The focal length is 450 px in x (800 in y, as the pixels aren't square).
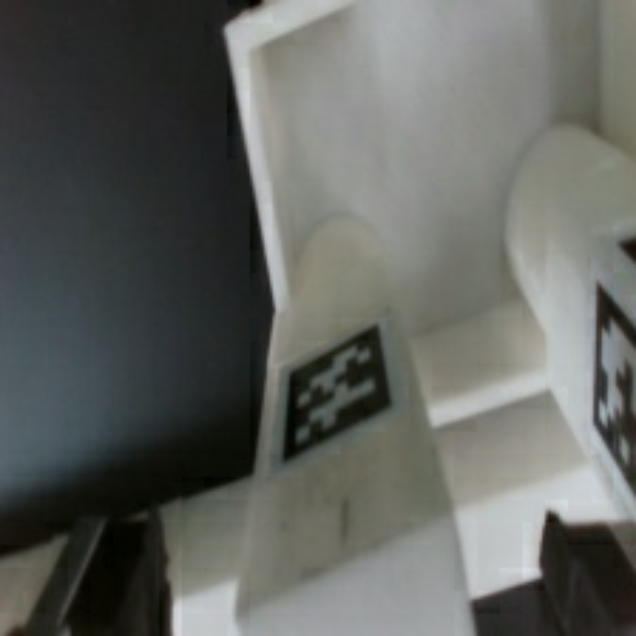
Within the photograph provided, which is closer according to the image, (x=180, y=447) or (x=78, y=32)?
(x=78, y=32)

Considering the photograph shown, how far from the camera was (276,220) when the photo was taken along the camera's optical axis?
0.114m

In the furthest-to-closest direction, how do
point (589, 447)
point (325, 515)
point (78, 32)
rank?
point (78, 32) → point (589, 447) → point (325, 515)

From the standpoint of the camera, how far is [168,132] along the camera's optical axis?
135 millimetres

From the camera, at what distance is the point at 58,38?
0.128m

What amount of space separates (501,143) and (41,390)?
157mm

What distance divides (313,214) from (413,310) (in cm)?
3.7

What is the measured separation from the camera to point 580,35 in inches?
5.02

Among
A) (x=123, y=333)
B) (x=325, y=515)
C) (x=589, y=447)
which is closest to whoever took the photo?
(x=325, y=515)

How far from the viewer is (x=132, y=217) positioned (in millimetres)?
141

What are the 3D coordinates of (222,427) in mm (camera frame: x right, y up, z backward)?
(-35, -23, -159)

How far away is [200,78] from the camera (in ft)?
0.431

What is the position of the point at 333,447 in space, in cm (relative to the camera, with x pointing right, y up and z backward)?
(0.2, -1.2, -7.2)

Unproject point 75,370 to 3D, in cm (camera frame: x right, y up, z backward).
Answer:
(-8.4, -1.1, -15.2)

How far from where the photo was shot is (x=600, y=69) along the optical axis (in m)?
0.130

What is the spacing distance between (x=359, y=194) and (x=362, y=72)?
20 mm

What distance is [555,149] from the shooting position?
0.416ft

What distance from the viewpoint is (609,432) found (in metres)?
0.095

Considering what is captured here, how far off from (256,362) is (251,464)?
24mm

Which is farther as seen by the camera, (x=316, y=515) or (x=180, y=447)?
(x=180, y=447)

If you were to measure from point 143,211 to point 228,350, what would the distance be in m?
0.036

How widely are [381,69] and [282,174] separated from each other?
0.111 ft

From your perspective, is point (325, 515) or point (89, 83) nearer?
point (325, 515)
